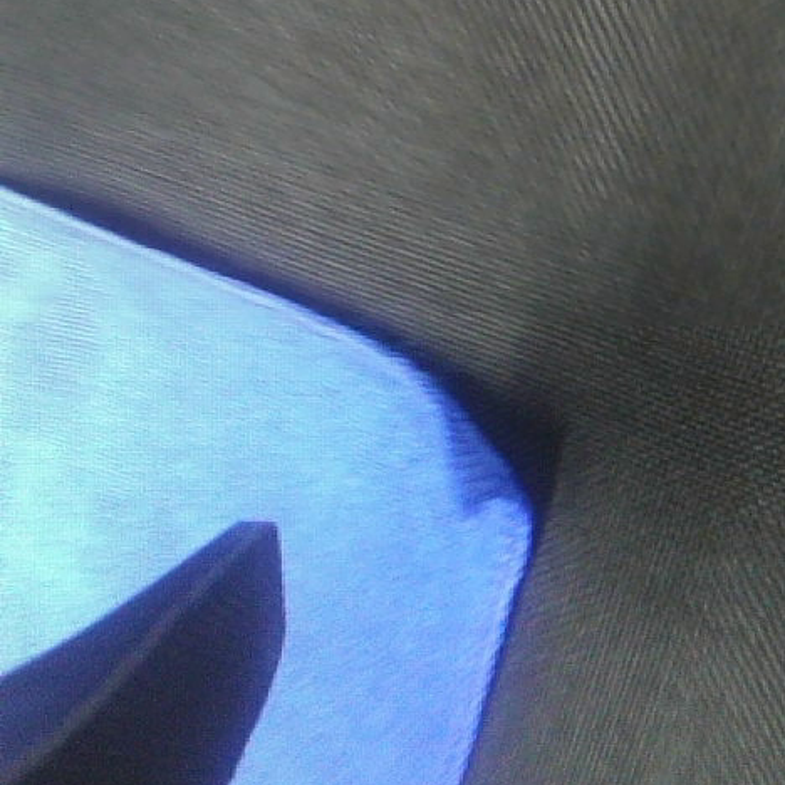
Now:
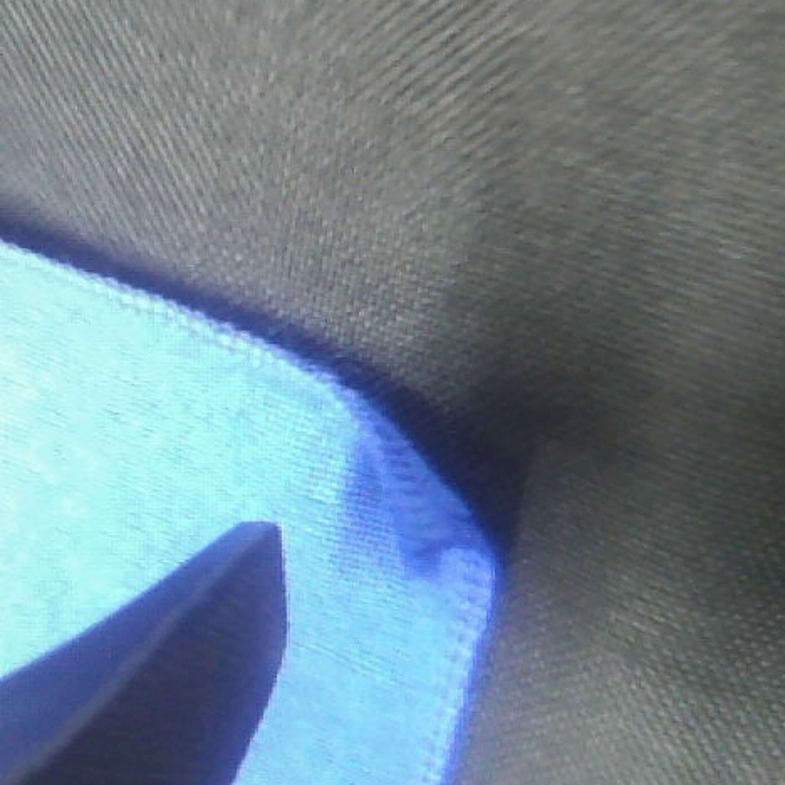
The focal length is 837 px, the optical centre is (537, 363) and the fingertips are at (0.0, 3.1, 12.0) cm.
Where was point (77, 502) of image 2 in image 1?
[191, 465]
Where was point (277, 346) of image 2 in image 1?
[363, 335]
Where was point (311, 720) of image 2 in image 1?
[371, 659]
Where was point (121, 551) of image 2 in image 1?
[220, 507]
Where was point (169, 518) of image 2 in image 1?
[263, 479]
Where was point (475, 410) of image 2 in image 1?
[522, 391]
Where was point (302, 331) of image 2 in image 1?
[384, 324]
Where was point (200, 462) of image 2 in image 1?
[291, 433]
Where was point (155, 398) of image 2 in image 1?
[261, 379]
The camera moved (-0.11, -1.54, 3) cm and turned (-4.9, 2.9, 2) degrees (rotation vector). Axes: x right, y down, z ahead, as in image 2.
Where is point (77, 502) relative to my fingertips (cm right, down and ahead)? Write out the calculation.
Match in image 1: (191, 465)
Lens distortion: small
With the camera's turn undone = (191, 465) rotated by (4.9, -2.9, -2) degrees = (146, 407)
Disparity in y = 407 - 502 = -95 px
Pixels from centre = 407 - 363 = 44 px
Depth = (focal length · move down - pixels from centre · move ahead) / disparity = (837 · (-1.54) - 44 · 3) / (-95) = (-1288.98 - 132) / (-95) = -1420.98 / (-95) = 15.0 cm
Right of the camera = (x - centre x) · depth / focal length = (77 - 537) · 15.0 / 837 = -8.2 cm
Down from the camera = (y - centre y) · depth / focal length = (502 - 363) · 15.0 / 837 = 2.5 cm
From the fingertips = (right, down, depth) - fingertips = (-8.2, 2.5, 15.0) - (0.0, 3.1, 12.0) = (-8.2, -0.6, 3.0) cm
Is that point where the fingertips would close? no
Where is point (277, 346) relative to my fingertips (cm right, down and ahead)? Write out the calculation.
Match in image 1: (363, 335)
Lens distortion: small
With the camera's turn undone = (363, 335) rotated by (4.9, -2.9, -2) degrees = (315, 269)
Disparity in y = 269 - 346 = -77 px
Pixels from centre = 269 - 363 = -94 px
Depth = (focal length · move down - pixels from centre · move ahead) / disparity = (837 · (-1.54) - (-94) · 3) / (-77) = (-1288.98 - (-282)) / (-77) = -1006.98 / (-77) = 13.1 cm
Right of the camera = (x - centre x) · depth / focal length = (277 - 537) · 13.1 / 837 = -4.1 cm
Down from the camera = (y - centre y) · depth / focal length = (346 - 363) · 13.1 / 837 = -0.3 cm
From the fingertips = (right, down, depth) - fingertips = (-4.1, -0.3, 13.1) - (0.0, 3.1, 12.0) = (-4.1, -3.4, 1.1) cm
Is that point where the fingertips would close? no
